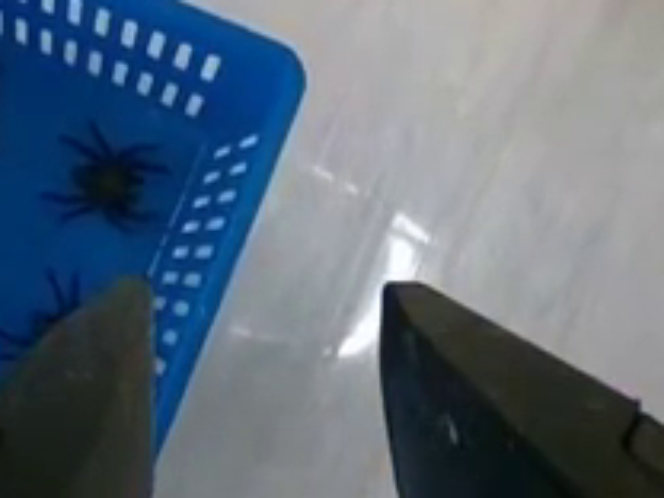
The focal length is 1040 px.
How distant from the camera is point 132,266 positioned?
10.69 inches

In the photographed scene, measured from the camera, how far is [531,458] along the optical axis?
0.246 feet

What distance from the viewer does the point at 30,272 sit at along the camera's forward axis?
0.877 ft

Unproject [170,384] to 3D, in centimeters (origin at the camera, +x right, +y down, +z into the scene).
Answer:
(-3.5, 2.9, 22.1)

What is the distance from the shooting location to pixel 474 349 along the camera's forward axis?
91 millimetres

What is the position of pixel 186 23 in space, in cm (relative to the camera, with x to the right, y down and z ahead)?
(-3.3, -5.0, 22.7)

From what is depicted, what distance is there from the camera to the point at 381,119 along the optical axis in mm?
295

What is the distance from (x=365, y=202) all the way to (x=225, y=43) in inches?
3.08

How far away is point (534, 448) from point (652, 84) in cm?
25.9

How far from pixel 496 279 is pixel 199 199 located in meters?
0.09

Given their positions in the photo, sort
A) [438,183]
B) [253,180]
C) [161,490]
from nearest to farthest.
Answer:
[253,180] < [161,490] < [438,183]

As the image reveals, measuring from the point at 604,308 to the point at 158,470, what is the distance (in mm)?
132

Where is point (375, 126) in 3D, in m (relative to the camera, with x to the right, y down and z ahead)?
(0.011, -0.035, 0.294)

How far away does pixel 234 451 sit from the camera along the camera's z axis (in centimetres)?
28.0

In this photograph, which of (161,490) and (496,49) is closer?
(161,490)

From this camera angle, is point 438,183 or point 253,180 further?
point 438,183

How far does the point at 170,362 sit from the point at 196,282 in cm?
1.9

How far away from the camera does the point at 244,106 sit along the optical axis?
249 millimetres

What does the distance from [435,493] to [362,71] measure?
21.4cm

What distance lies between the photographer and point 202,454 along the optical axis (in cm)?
27.8

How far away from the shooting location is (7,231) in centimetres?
26.6

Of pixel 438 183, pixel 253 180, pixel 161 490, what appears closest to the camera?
pixel 253 180

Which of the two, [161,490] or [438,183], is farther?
[438,183]
